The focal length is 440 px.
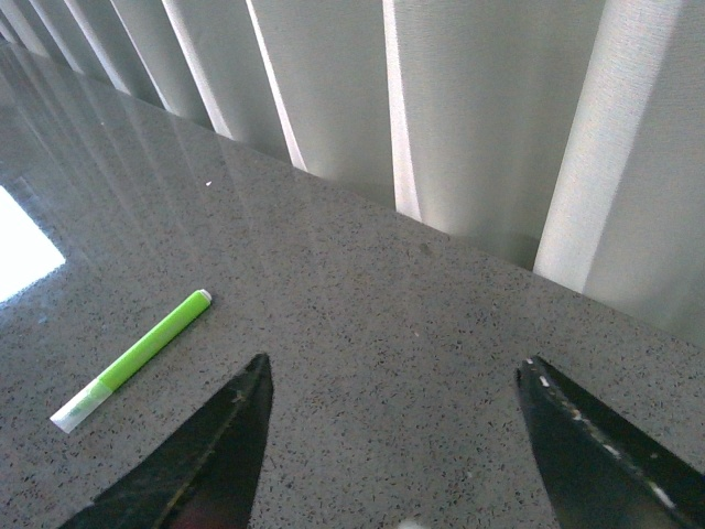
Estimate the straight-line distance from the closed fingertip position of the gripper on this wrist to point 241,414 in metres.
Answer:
0.035

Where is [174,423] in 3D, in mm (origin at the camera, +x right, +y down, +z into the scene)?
(-121, 105, 296)

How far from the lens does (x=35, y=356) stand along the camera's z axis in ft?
1.183

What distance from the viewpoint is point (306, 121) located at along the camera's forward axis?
0.436m

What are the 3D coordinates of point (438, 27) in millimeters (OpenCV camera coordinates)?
(54, -154, 275)

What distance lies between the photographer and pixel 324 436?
275mm

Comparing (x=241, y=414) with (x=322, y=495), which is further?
(x=322, y=495)

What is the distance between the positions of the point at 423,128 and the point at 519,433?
22.1 cm

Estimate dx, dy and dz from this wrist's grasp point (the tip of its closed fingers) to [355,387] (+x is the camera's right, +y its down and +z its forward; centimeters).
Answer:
(-0.6, 5.7, 19.6)

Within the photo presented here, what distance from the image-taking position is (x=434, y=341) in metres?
0.314

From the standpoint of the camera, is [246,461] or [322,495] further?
[322,495]

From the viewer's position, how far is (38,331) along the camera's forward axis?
382mm

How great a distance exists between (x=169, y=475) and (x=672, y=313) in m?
0.358

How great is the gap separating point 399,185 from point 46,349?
1.098 ft

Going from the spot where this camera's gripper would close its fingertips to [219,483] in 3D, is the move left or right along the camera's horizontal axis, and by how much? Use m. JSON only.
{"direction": "left", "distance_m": 0.030}

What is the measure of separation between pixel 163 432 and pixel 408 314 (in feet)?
0.622

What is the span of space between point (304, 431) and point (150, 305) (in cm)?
19.2

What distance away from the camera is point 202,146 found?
58.4 cm

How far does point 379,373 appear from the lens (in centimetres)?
30.1

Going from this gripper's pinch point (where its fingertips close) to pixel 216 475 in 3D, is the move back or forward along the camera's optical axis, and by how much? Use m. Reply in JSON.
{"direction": "back", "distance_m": 0.030}

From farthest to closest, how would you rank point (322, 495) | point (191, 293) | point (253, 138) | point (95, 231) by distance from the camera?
point (253, 138) → point (95, 231) → point (191, 293) → point (322, 495)

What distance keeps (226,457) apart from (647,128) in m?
0.243

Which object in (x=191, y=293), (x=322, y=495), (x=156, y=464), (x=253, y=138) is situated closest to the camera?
(x=156, y=464)

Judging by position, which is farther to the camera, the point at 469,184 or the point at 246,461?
the point at 469,184

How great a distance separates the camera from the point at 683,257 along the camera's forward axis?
28.0cm

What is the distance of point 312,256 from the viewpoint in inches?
15.60

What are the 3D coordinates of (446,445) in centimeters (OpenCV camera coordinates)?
(5.6, 10.4, 25.9)
